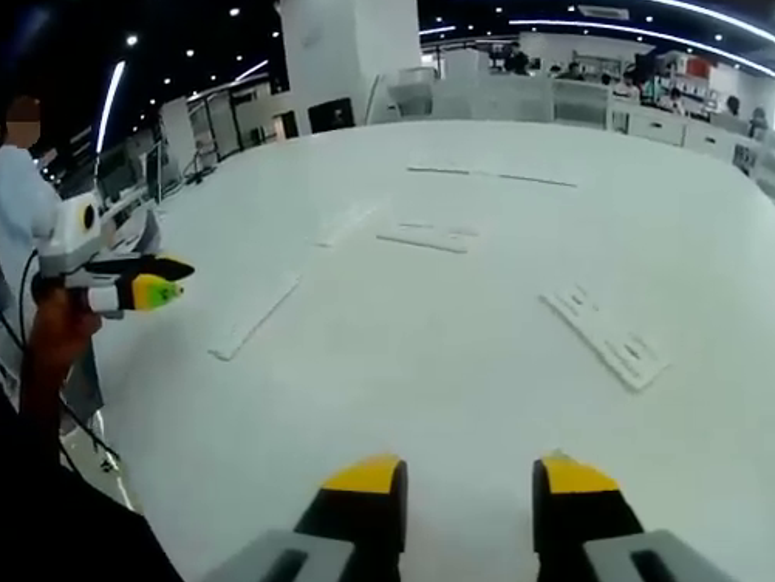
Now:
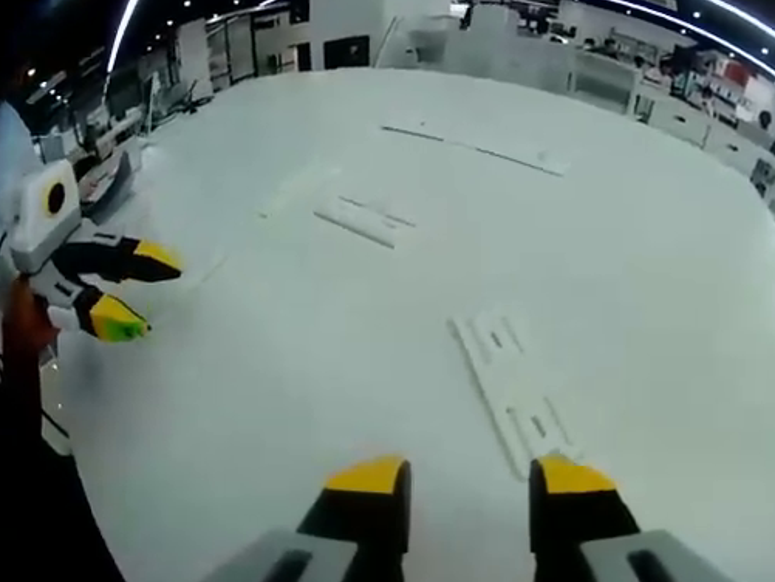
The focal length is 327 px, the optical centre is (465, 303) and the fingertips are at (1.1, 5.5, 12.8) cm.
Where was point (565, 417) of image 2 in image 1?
[650, 368]
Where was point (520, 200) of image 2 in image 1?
[553, 208]
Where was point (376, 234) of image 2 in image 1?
[445, 245]
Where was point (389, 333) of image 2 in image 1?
[489, 312]
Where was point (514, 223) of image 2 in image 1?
[555, 225]
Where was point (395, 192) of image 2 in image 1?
[447, 214]
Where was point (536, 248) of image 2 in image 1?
[580, 240]
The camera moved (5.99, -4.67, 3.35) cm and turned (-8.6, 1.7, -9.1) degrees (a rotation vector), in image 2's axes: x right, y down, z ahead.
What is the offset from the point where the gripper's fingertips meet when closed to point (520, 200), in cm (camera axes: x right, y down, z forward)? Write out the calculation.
Match in image 1: (553, 208)
Lens distortion: too large to triangulate
Depth by eye ≈ 32.4 cm
Right of the camera ≈ 5.7 cm
Down from the camera ≈ -10.6 cm
Offset = (right, down, depth) − fingertips = (5.7, -10.6, 32.4) − (1.1, 5.5, 12.8) = (4.6, -16.1, 19.6) cm
Between the fingers? no
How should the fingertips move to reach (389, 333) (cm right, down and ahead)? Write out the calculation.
Match in image 1: (489, 312)
Lens distortion: small
Corrected for the turn = (489, 312) rotated by (8.6, -1.7, 9.1) degrees = (482, 266)
Disparity in x = 482 − 389 = 93 px
Pixels from centre = 482 − 465 = 17 px
Depth = (focal length × move right − pixels from centre × move ahead) ÷ disparity = (327 × 5.99 − 17 × 3.35) ÷ 93 = (1958.73 − 56.95) ÷ 93 = 1901.78 ÷ 93 = 20.4 cm
Right of the camera ≈ -4.9 cm
Down from the camera ≈ 1.9 cm
Offset = (right, down, depth) − fingertips = (-4.9, 1.9, 20.4) − (1.1, 5.5, 12.8) = (-6.0, -3.6, 7.6) cm
Between the fingers? no
